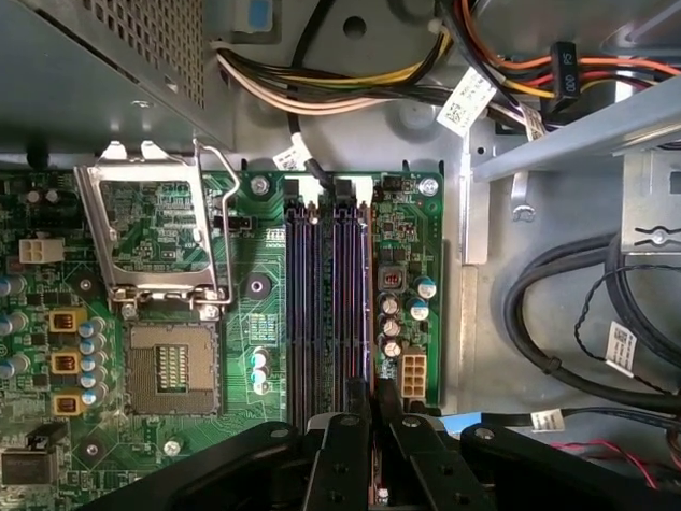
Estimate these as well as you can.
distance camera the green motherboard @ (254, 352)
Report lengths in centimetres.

18.7 centimetres

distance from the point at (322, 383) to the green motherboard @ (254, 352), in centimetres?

3.3 centimetres

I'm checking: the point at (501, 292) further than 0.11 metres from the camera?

yes

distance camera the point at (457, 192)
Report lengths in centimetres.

19.2 centimetres

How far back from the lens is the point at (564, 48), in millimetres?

157 millimetres

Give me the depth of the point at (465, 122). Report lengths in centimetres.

15.9 centimetres

